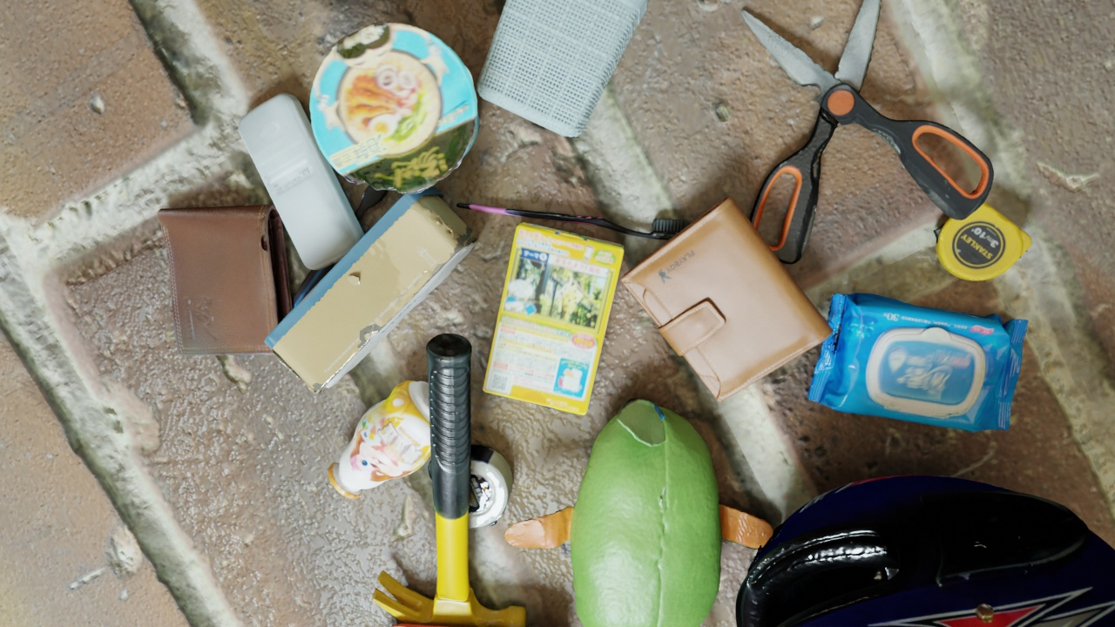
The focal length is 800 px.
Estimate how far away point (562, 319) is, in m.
0.625
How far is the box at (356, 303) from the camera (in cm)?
61.7
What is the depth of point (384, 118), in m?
0.521
